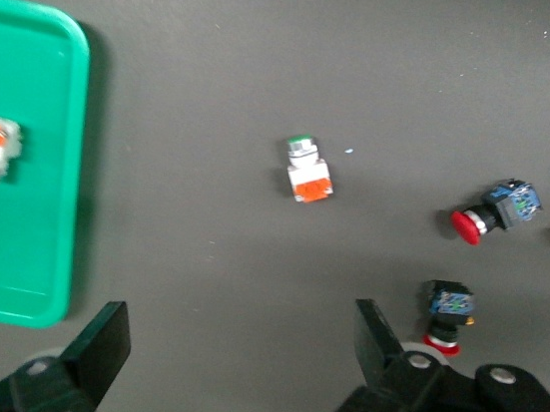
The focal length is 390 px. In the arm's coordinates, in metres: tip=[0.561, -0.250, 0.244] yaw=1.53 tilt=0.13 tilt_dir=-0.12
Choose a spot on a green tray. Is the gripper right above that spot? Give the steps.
Green tray: at (17, 55)
Where the gripper would land: (260, 188)
Error right in the picture ≈ -0.234 m
Error up in the picture ≈ 0.140 m
Picture right, in the arm's axes = (cos(yaw), sin(yaw)) = (cos(1.53), sin(1.53)) = (0.041, 0.999)
Picture up, in the arm's axes = (-sin(yaw), cos(yaw)) = (-0.999, 0.041)
Move = error right * picture right + error up * picture up = -0.234 * (0.041, 0.999) + 0.140 * (-0.999, 0.041) = (-0.149, -0.228) m
Goal = tip + move = (0.561, -0.250) + (-0.149, -0.228) = (0.412, -0.478) m
Length of the move = sqrt((-0.149)^2 + (-0.228)^2) = 0.272 m
Lined up (within 0.02 m)? 0.272 >= 0.02, so no
